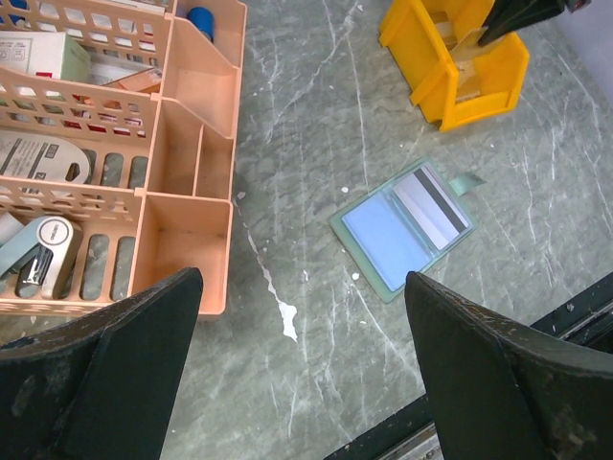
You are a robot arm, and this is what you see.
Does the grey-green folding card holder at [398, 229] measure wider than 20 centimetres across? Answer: No
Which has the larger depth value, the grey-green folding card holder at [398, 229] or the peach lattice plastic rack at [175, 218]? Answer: The grey-green folding card holder
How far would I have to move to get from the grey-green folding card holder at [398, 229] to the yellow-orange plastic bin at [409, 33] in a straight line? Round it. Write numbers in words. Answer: Twenty-three centimetres
